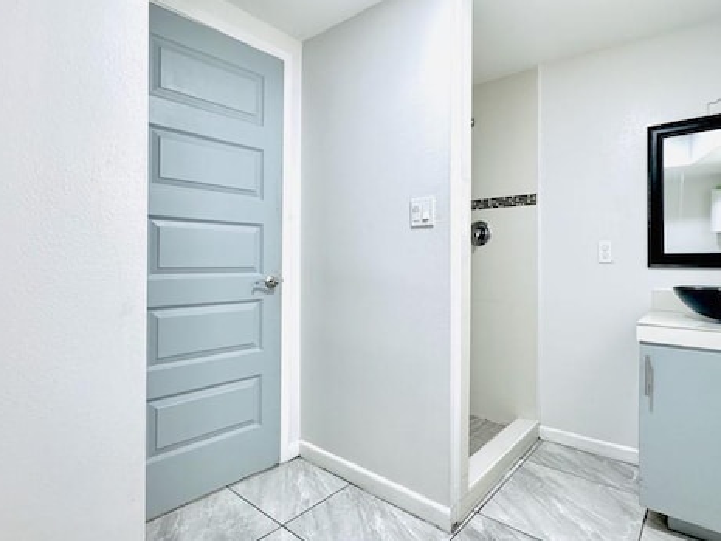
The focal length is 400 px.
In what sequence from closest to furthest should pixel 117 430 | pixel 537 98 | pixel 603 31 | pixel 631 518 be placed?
pixel 117 430, pixel 631 518, pixel 603 31, pixel 537 98

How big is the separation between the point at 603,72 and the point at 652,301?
49.3 inches

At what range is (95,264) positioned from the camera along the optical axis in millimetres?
910

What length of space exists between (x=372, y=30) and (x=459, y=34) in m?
0.46

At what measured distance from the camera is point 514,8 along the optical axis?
1.73 meters

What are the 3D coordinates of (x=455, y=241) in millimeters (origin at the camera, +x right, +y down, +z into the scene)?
(383, -118, 1532)

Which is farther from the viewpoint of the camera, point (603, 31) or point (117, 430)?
point (603, 31)

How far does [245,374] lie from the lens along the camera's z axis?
198 cm

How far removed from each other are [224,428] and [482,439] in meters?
1.40

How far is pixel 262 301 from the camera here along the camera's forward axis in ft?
6.67

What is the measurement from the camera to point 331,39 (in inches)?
78.2

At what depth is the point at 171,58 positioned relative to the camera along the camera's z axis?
1.71 m

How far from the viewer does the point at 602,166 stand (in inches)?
79.5

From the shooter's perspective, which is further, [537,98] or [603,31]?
[537,98]

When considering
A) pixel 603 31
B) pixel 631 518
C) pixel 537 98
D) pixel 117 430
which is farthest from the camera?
pixel 537 98

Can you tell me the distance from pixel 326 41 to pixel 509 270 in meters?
1.65

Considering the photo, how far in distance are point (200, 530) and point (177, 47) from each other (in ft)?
6.38

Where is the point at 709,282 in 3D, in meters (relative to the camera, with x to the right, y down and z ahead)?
(1.65, 0.06, 1.71)

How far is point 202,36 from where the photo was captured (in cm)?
179

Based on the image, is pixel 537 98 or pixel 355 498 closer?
pixel 355 498

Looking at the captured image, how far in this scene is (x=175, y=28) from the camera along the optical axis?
1.72 meters

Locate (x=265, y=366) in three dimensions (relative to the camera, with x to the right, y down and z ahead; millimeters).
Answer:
(-451, 474, 2060)

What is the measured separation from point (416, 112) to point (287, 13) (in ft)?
2.79
